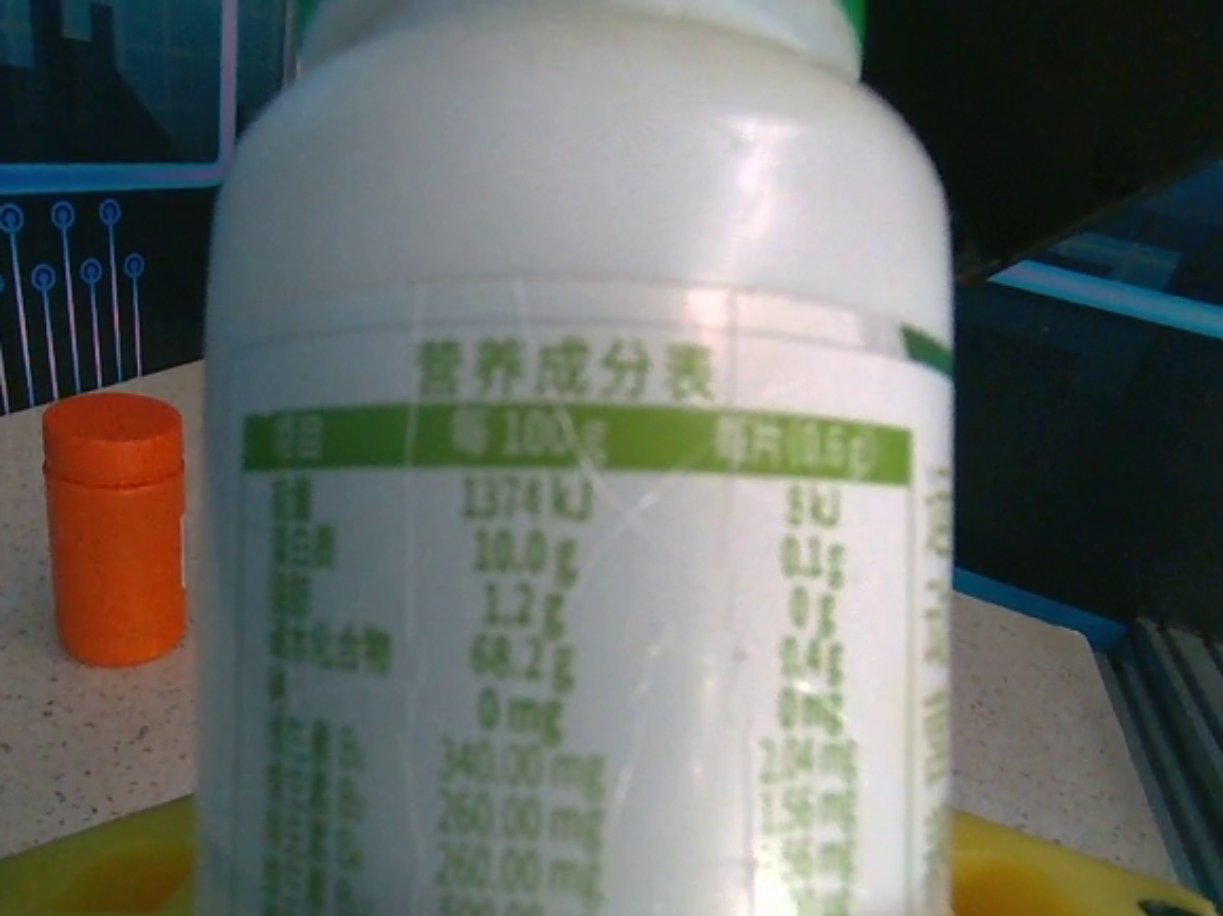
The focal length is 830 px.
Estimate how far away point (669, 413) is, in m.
0.043
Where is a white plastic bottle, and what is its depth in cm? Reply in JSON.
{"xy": [578, 595], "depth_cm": 4.3}
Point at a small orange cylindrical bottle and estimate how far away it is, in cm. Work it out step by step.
Pixel: (113, 532)
Endpoints: (111, 391), (120, 666)
Apparent size = sqrt((120 - 111)^2 + (666 - 391)^2) = 275 px
Physical size ≈ 11.8 cm
Distance from the camera = focal length * physical size / apparent size = 830 * 11.8 / 275 = 35.6 cm
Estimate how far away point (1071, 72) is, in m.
0.092
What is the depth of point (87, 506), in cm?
32.0
